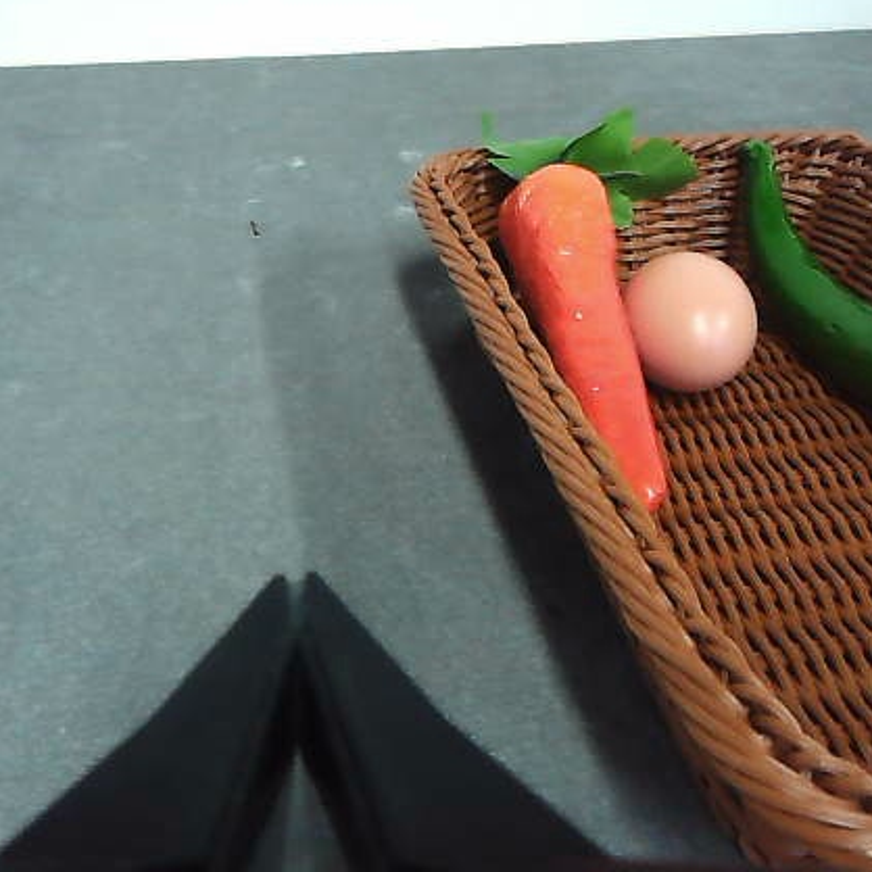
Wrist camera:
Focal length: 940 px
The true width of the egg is 4.3 cm.
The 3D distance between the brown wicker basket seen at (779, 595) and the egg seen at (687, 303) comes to 10.3 cm.
